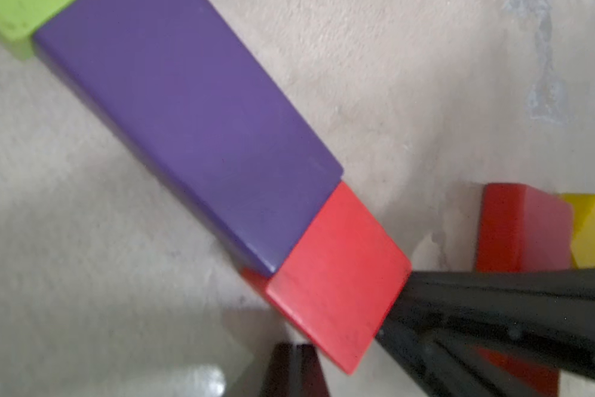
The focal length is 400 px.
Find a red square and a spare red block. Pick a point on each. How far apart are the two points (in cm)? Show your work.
Red square: pixel (340, 280), depth ≈ 9.1 cm
Spare red block: pixel (519, 225), depth ≈ 12.9 cm
Offset across the image ≈ 6.2 cm
Depth offset = 12.9 − 9.1 = 3.8 cm
Straight-line distance = √(offset across the image² + depth offset²) = √(6.2² + 3.8²) = 7.3 cm
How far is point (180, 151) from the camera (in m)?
0.076
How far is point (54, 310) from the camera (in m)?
0.076
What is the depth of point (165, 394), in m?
0.084
